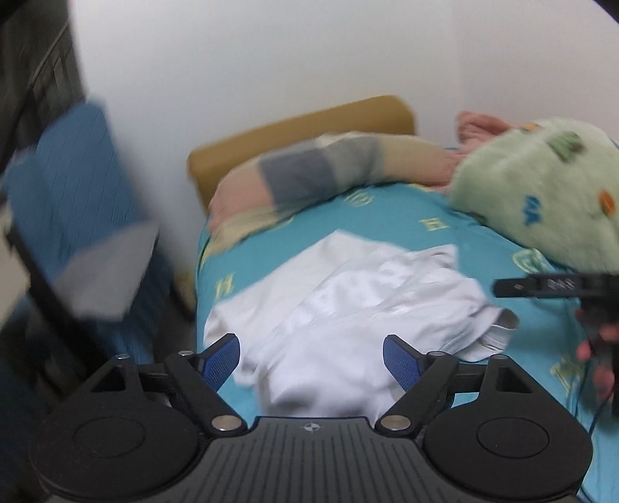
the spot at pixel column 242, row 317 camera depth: 35.8 cm.
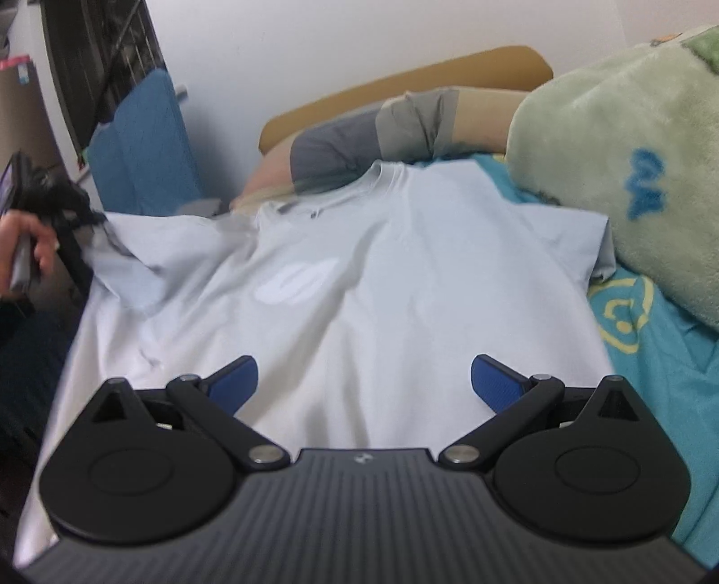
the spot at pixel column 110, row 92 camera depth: 102.7 cm.
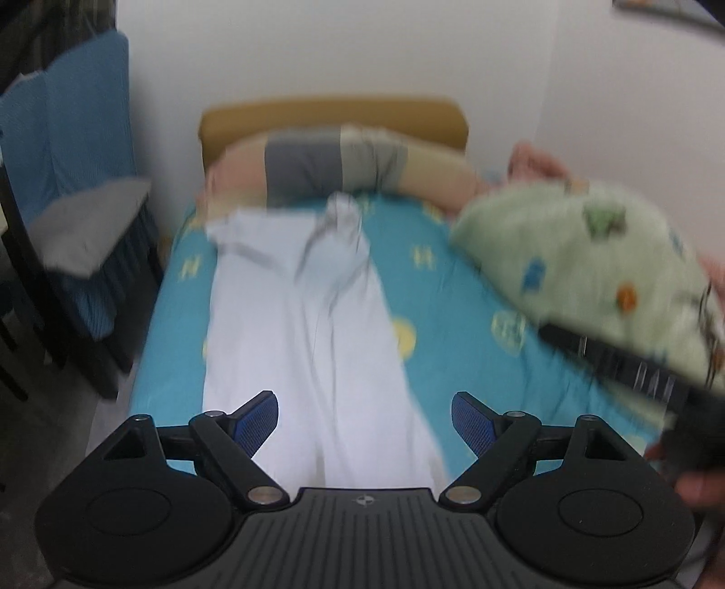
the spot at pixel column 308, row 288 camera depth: 44.4 cm.
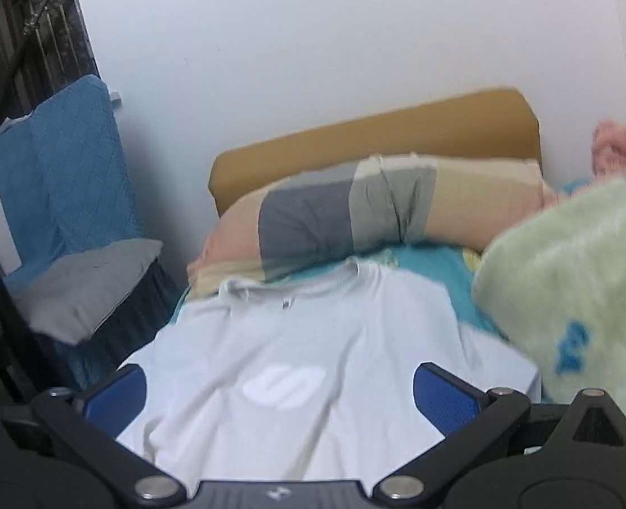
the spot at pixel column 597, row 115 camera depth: 91.6 cm.
